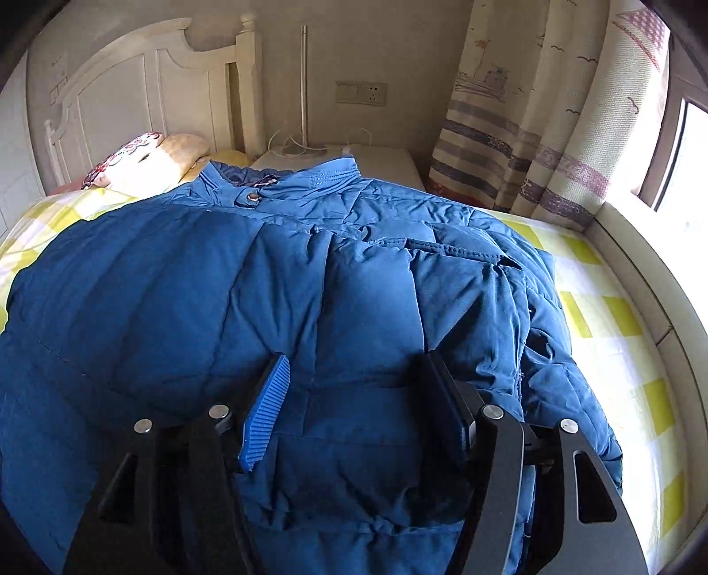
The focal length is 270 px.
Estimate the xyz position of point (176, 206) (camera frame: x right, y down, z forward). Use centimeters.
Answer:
(-14.3, -6.9, 17.5)

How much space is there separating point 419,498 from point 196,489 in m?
0.074

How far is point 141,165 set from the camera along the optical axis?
598mm

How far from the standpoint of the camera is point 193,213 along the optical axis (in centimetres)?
16.2

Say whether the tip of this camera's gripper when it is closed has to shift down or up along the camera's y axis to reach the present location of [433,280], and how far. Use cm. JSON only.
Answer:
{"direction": "up", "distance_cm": 4.2}

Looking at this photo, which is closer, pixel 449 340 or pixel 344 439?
pixel 344 439

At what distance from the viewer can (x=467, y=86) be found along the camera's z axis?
491 mm

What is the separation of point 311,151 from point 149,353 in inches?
34.17

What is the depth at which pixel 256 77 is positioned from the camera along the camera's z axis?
2.168 feet

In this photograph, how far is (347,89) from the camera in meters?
0.733

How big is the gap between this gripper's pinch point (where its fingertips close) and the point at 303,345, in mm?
34

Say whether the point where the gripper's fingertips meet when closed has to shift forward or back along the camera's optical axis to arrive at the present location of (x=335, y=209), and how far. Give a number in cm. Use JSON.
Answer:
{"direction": "forward", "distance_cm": 9.0}

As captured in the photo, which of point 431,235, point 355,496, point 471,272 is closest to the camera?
point 355,496

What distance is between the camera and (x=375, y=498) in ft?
0.244

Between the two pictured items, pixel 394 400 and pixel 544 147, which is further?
pixel 544 147

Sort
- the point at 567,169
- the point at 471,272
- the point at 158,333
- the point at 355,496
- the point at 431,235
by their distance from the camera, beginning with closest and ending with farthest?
1. the point at 355,496
2. the point at 158,333
3. the point at 471,272
4. the point at 431,235
5. the point at 567,169

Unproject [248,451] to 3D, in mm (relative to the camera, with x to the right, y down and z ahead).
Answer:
(-30, 44, 62)

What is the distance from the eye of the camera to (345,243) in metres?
0.139

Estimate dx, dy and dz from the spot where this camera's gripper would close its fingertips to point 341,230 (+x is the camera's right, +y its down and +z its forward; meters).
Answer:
(-0.011, -0.076, 0.043)

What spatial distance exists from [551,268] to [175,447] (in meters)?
0.263

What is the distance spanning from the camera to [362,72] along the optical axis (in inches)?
27.04

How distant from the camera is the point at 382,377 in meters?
0.103

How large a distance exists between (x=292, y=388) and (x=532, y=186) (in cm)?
39.7

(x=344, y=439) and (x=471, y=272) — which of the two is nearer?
(x=344, y=439)

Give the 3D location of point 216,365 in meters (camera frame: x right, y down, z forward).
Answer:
(-0.056, 0.029, 0.096)

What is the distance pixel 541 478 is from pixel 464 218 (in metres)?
0.208

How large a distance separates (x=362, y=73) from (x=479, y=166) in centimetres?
51.0
